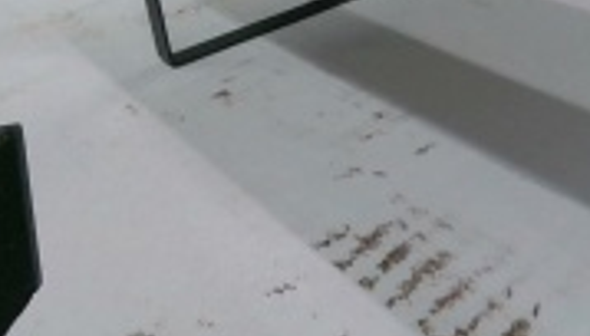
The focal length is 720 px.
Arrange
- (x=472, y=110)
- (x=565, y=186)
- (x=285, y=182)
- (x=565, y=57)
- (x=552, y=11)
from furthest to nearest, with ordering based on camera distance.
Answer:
(x=552, y=11) > (x=565, y=57) > (x=472, y=110) > (x=285, y=182) > (x=565, y=186)

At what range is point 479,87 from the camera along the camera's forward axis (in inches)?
12.09

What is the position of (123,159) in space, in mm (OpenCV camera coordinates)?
(-69, -4, 292)

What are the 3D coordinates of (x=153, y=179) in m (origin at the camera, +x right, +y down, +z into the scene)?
(-0.054, 0.004, 0.279)

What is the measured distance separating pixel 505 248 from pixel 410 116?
87 millimetres

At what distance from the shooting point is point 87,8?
0.446 meters

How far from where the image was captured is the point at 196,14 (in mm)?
416

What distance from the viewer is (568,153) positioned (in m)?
0.260

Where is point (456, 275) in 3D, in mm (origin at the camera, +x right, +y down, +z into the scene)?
(49, 32, 216)

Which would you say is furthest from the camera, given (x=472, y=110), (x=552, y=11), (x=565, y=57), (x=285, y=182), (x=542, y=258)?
(x=552, y=11)

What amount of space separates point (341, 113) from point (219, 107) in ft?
0.183

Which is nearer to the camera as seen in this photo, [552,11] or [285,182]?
[285,182]

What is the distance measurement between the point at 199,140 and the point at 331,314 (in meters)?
0.115

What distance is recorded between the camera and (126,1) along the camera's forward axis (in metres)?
0.446

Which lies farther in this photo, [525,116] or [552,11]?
[552,11]

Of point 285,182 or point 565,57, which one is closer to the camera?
point 285,182

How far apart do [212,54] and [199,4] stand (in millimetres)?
77

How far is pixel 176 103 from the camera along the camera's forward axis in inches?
12.90

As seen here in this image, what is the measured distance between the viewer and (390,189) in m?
0.255

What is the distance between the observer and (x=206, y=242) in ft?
0.798

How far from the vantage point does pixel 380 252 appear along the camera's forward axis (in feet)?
0.750

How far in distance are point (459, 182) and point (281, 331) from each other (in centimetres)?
8.7

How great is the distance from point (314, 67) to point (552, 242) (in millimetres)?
155
